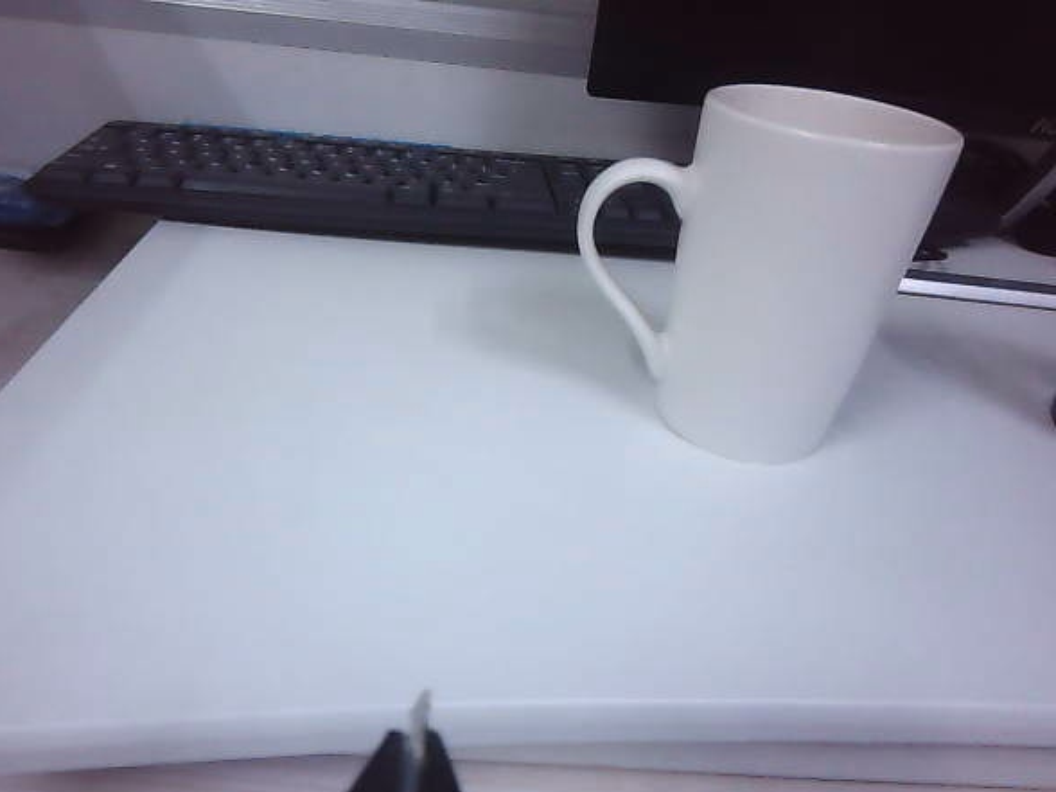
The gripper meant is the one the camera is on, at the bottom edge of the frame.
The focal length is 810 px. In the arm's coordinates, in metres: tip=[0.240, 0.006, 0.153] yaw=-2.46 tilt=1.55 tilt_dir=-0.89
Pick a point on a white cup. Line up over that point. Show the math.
White cup: pixel (807, 196)
Where the gripper would land: below the image
Error right in the image ~ 0.097 m
Error up in the image ~ 0.183 m
Image right, in the arm's axes = (cos(yaw), sin(yaw)) = (cos(-2.46), sin(-2.46)) = (-0.777, -0.630)
Image up, in the arm's axes = (-sin(yaw), cos(yaw)) = (0.630, -0.777)
Move = error right * image right + error up * image up = 0.097 * (-0.777, -0.630) + 0.183 * (0.630, -0.777) = (0.040, -0.203) m
Target = tip + move = (0.240, 0.006) + (0.040, -0.203) = (0.280, -0.197) m
Distance to move = sqrt(0.040**2 + (-0.203)**2) = 0.207 m
Lined up to begin with (within 0.02 m)? 0.207 >= 0.02, so no
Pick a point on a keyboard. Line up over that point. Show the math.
Keyboard: pixel (248, 178)
Where the gripper would land: below the image
Error right in the image ~ -0.133 m
Error up in the image ~ 0.408 m
Image right, in the arm's axes = (cos(yaw), sin(yaw)) = (cos(-2.46), sin(-2.46)) = (-0.777, -0.630)
Image up, in the arm's axes = (-sin(yaw), cos(yaw)) = (0.630, -0.777)
Move = error right * image right + error up * image up = -0.133 * (-0.777, -0.630) + 0.408 * (0.630, -0.777) = (0.360, -0.233) m
Target = tip + move = (0.240, 0.006) + (0.360, -0.233) = (0.600, -0.227) m
Distance to move = sqrt(0.360**2 + (-0.233)**2) = 0.429 m
Lined up to begin with (within 0.02 m)? 0.429 >= 0.02, so no
